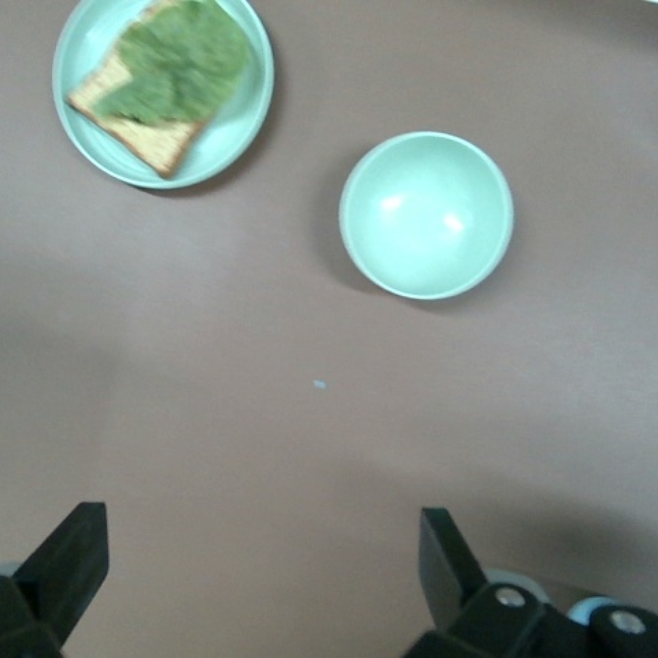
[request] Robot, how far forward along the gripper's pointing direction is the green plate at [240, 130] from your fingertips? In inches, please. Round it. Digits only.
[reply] 13
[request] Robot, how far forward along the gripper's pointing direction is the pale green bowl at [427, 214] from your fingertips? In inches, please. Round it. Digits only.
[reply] 13
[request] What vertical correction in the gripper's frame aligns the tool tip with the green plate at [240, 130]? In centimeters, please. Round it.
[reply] up: 22
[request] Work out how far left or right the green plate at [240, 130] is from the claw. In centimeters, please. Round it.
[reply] left: 4
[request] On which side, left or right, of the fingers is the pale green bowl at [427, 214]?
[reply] right
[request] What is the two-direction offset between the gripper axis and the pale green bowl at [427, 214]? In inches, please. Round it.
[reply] right: 5, up: 6
